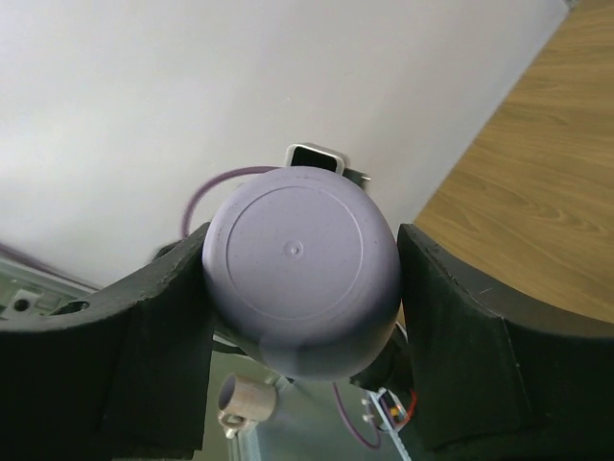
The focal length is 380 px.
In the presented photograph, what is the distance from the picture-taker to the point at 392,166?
30.80 inches

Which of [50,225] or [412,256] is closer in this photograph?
[412,256]

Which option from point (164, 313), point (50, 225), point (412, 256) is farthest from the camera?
point (50, 225)

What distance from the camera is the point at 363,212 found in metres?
0.120

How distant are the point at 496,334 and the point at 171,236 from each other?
0.718 meters

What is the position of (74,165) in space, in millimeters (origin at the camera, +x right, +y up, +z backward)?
(-408, 114, -638)

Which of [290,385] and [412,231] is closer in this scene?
[412,231]

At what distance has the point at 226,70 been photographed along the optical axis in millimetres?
644

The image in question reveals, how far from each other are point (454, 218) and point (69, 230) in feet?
2.379

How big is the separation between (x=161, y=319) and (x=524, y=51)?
935 millimetres

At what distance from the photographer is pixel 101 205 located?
0.670 metres

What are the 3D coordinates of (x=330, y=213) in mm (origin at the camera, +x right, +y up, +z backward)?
(6, 6, -119)

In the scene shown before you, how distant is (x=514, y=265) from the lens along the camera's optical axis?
22.91 inches

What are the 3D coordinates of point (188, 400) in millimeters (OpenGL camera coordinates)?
(-34, -46, -103)

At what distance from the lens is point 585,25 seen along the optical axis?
71.9 centimetres

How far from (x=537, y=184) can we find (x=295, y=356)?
650 mm

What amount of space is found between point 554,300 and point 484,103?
18.39 inches

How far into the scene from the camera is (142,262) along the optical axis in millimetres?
723

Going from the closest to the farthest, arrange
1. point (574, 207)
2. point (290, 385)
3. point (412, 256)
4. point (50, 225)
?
point (412, 256)
point (574, 207)
point (50, 225)
point (290, 385)

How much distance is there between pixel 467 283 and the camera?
9.0cm

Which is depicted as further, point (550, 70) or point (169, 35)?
point (550, 70)

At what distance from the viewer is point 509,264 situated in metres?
0.591

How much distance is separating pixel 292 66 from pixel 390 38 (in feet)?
0.650
